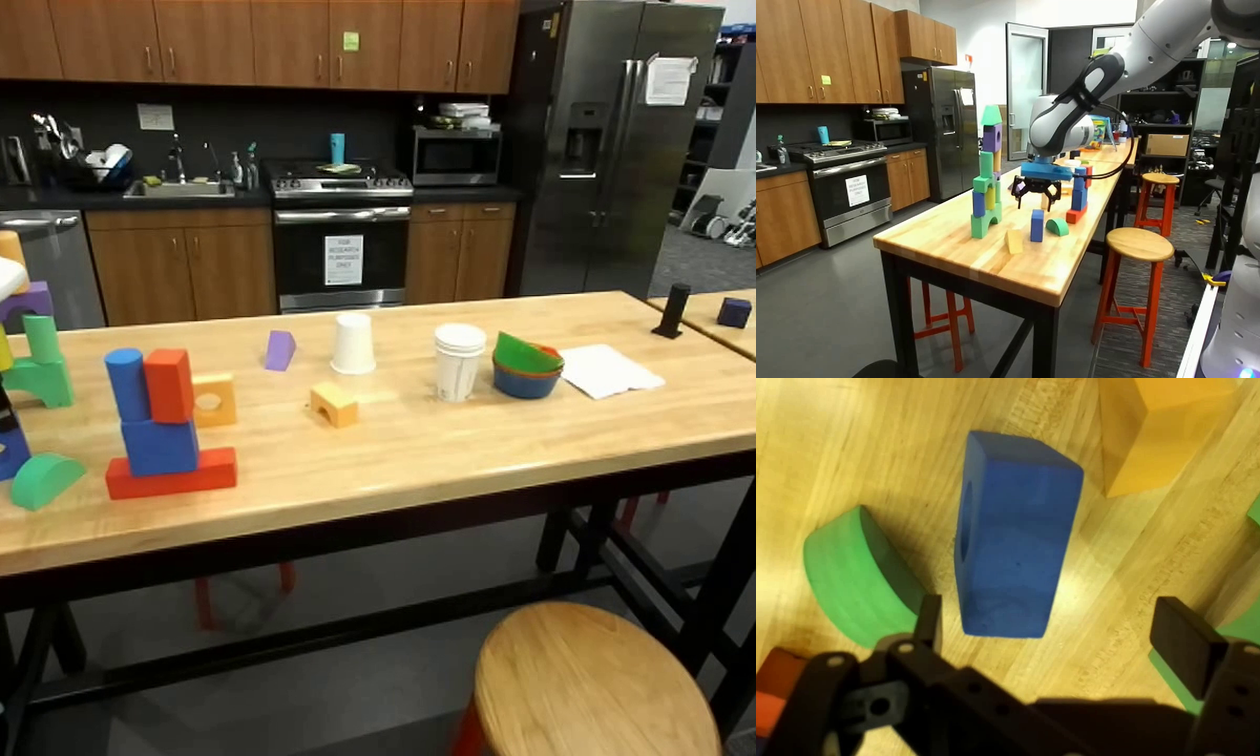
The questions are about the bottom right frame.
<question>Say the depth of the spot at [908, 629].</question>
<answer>It's 20 cm away.</answer>
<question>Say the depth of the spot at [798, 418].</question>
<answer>It's 18 cm away.</answer>
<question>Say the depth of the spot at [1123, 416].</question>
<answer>It's 18 cm away.</answer>
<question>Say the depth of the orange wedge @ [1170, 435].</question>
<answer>It's 18 cm away.</answer>
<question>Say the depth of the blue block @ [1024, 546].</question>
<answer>It's 15 cm away.</answer>
